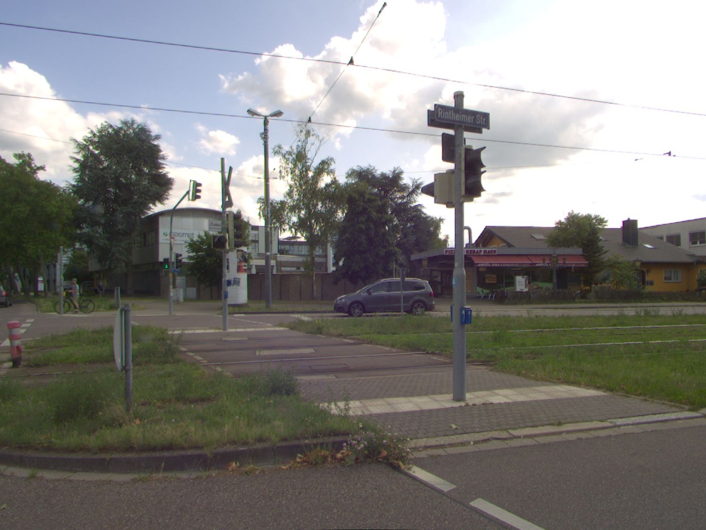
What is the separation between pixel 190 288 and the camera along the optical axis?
4464 centimetres

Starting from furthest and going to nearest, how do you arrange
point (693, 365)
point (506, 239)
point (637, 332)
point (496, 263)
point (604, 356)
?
1. point (506, 239)
2. point (496, 263)
3. point (637, 332)
4. point (604, 356)
5. point (693, 365)

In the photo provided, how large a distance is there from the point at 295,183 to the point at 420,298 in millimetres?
18651

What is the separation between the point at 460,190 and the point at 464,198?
23 centimetres

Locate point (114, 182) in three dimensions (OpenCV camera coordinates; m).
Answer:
(-23.48, -7.84, 43.60)

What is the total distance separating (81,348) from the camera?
10.2 m

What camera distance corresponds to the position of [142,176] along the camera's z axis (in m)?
44.4

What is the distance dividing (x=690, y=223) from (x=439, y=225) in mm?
33274

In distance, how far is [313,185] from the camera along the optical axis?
32789 mm

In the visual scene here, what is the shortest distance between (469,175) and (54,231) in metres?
45.4

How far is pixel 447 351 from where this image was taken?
9.18m

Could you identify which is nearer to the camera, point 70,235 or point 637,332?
point 637,332

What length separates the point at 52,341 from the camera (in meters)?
11.1

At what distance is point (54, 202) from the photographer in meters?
37.6

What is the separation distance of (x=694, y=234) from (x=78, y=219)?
6843cm

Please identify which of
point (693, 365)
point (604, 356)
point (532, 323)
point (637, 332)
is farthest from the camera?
point (532, 323)

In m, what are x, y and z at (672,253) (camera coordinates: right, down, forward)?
(31.96, -1.07, 42.41)

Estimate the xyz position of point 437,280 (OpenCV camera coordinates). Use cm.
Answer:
(735, 127, 3720)

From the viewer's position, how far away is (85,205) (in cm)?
4503

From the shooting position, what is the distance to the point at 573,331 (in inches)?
515

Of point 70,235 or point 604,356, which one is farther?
point 70,235

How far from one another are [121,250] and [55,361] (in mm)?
39864
